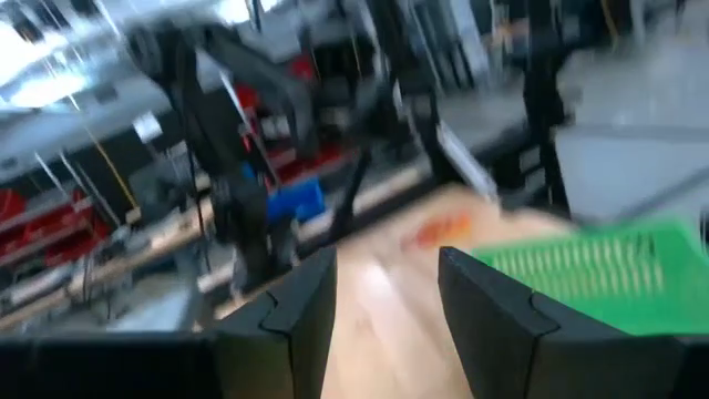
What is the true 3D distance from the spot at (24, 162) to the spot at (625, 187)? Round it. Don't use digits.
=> four hundred sixty-nine centimetres
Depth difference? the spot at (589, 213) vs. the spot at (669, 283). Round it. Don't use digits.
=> one hundred fifty-five centimetres
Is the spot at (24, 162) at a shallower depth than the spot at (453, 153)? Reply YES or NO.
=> NO
